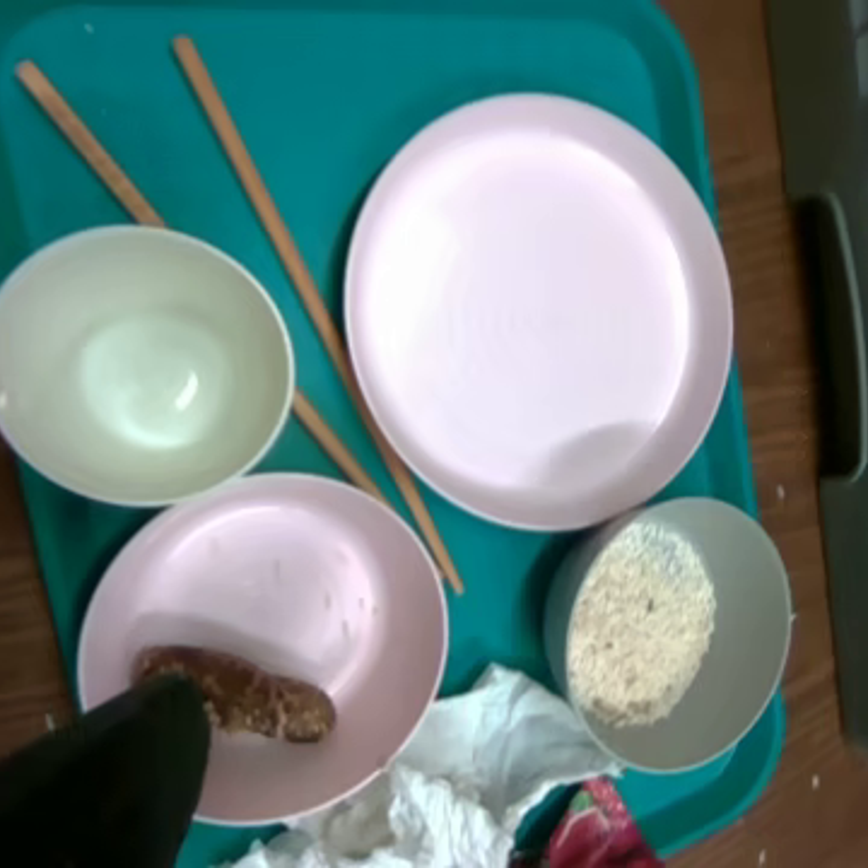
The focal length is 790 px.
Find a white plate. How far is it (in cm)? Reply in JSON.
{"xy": [541, 290], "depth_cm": 35.3}
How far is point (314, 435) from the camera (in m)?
0.31
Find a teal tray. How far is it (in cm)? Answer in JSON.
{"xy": [343, 71], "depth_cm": 31.6}
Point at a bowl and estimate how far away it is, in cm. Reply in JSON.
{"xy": [133, 348], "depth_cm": 26.7}
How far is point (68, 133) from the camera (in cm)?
27.1
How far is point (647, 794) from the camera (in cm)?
38.8
